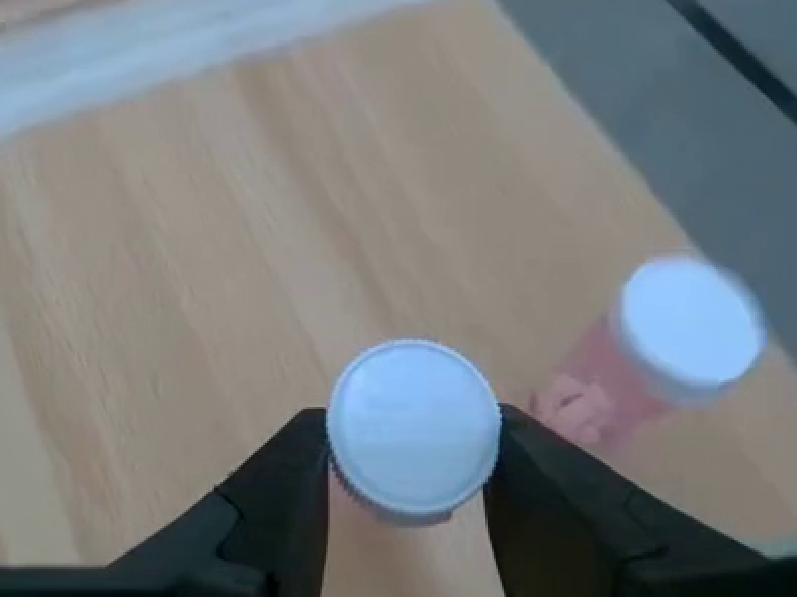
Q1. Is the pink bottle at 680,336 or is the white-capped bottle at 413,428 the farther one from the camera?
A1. pink bottle

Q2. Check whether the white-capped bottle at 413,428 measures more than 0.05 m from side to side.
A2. no

